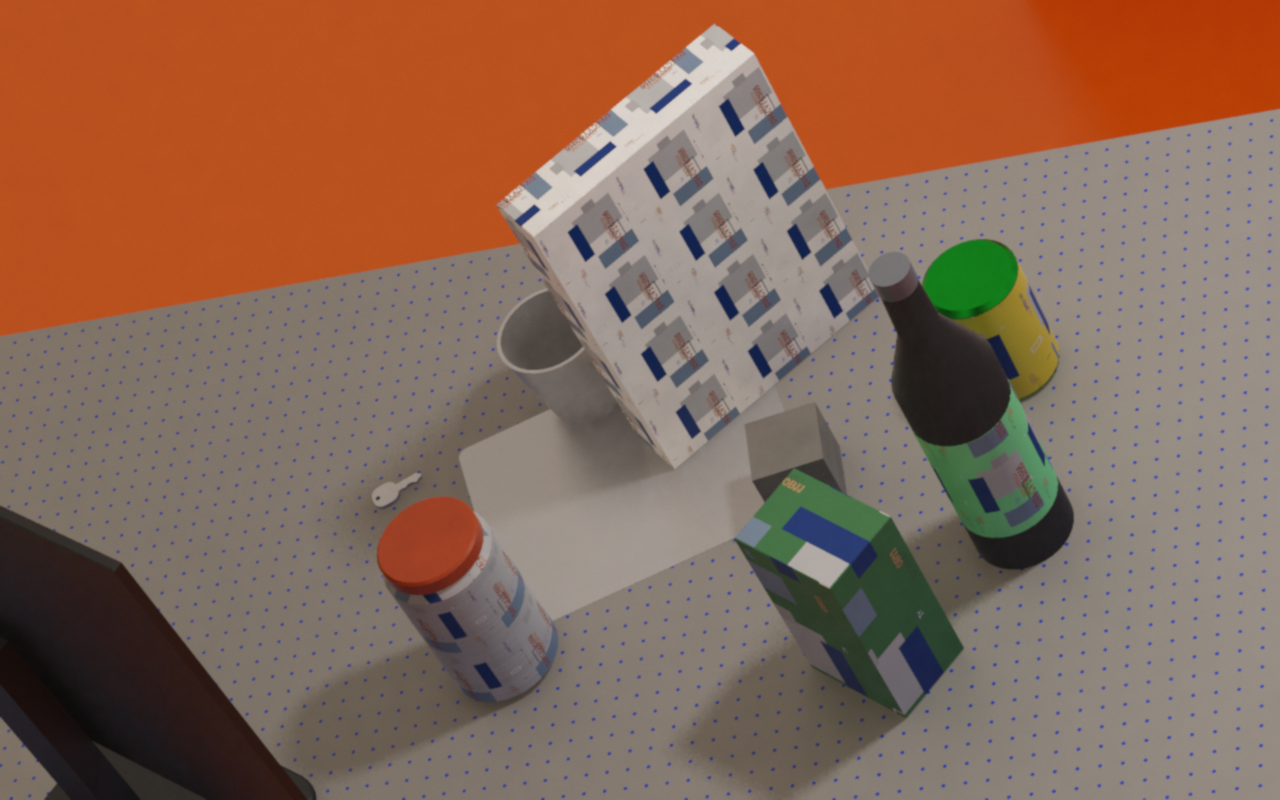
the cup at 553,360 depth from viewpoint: 3.43 m
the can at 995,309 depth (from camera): 3.18 m
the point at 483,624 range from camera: 3.20 m
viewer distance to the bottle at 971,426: 3.04 m
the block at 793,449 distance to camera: 3.24 m
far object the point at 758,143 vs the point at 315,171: the point at 315,171
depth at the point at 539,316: 3.41 m
